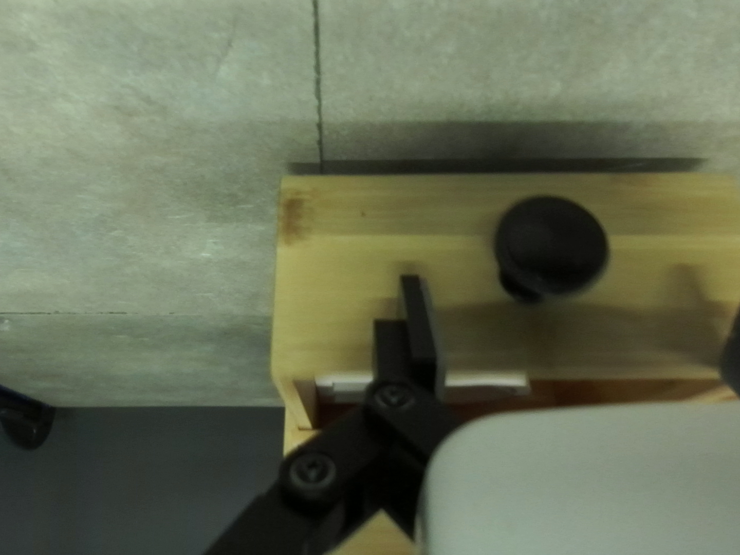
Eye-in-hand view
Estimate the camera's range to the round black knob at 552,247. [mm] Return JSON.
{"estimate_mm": 160}

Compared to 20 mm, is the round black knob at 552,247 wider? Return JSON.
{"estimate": true}

